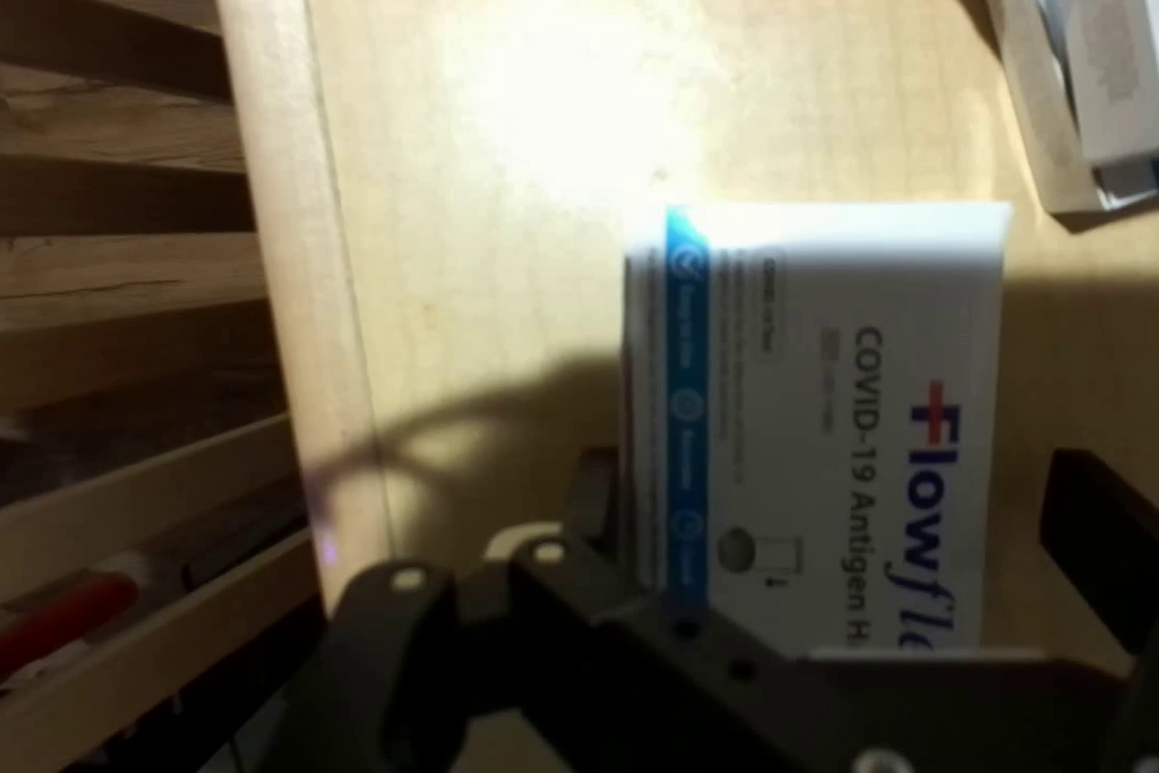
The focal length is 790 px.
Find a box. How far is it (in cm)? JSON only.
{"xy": [811, 309], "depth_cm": 15.6}
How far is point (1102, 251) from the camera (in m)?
0.160
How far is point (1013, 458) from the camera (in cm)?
16.9
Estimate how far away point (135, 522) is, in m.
0.236
